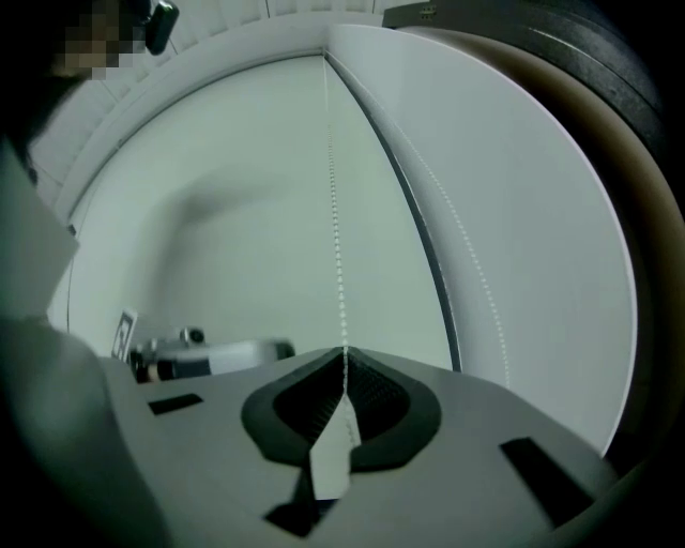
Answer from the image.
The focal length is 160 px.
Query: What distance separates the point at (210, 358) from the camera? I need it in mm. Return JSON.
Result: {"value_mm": 82}
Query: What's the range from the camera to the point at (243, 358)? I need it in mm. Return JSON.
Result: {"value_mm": 88}
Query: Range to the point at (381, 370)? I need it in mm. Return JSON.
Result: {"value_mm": 70}
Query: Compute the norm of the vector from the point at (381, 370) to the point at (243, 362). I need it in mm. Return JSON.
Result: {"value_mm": 85}
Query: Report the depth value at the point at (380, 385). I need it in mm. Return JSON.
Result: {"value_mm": 67}
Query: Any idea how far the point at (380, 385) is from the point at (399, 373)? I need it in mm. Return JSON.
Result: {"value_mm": 11}
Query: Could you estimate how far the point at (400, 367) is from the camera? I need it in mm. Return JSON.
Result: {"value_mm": 72}
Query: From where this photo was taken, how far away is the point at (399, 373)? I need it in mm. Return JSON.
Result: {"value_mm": 67}
